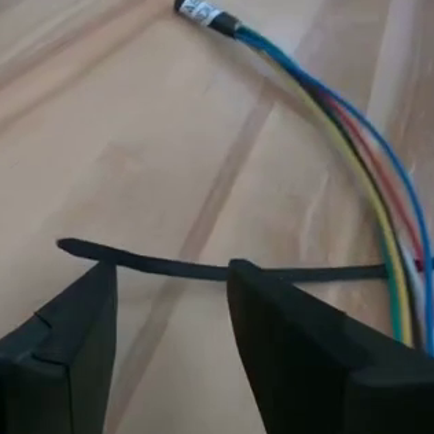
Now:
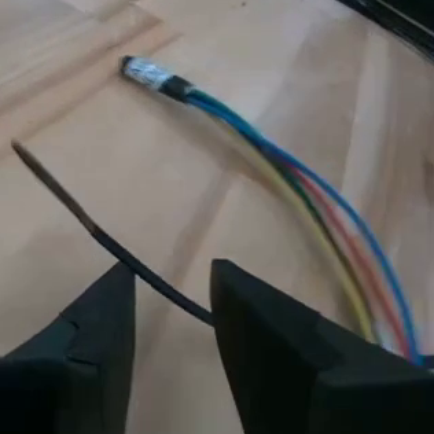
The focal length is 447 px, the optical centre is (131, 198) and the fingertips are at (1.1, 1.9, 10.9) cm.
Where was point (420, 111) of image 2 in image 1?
out of view
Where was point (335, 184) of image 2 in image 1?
[363, 111]
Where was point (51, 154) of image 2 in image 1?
[110, 82]
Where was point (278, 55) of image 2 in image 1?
out of view
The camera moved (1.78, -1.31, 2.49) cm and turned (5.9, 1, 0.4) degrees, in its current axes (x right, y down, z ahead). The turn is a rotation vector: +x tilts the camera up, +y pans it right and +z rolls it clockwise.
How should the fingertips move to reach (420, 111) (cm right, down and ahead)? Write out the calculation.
In image 1: out of view, so can't triangulate
Depth by eye ≈ 28.0 cm
Right of the camera ≈ 18.3 cm
Down from the camera ≈ -5.5 cm
From the fingertips = (right, down, depth) - fingertips = (18.3, -5.5, 28.0) - (1.1, 1.9, 10.9) = (17.2, -7.4, 17.1) cm
Between the fingers? no
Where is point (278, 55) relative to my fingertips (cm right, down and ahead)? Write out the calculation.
In image 1: out of view, so can't triangulate
Depth by eye ≈ 25.6 cm
Right of the camera = (x - centre x) * depth / focal length = (278 - 131) * 25.6 / 447 = 8.4 cm
Down from the camera = (y - centre y) * depth / focal length = (55 - 198) * 25.6 / 447 = -8.2 cm
From the fingertips = (right, down, depth) - fingertips = (8.4, -8.2, 25.6) - (1.1, 1.9, 10.9) = (7.3, -10.1, 14.7) cm
Between the fingers? no
